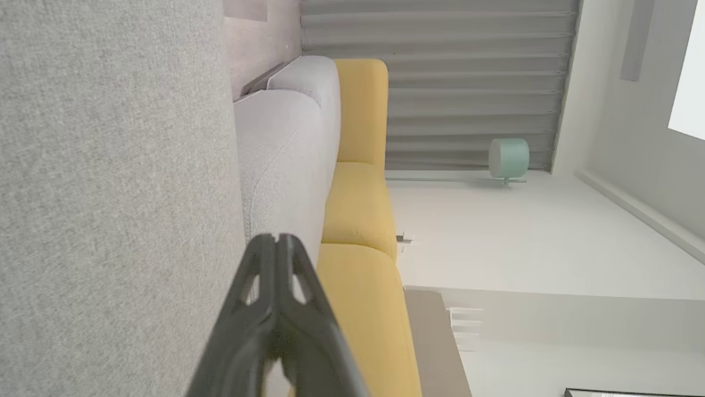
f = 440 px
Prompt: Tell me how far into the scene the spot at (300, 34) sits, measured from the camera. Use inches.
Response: 136.7 inches.

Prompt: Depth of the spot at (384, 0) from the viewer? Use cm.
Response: 342.5 centimetres.

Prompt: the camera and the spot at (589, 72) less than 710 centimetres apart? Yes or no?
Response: Yes.

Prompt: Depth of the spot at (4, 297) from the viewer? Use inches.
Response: 4.5 inches.

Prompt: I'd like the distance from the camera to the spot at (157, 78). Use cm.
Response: 21.0 centimetres.

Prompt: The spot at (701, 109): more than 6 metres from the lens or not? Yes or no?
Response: No.

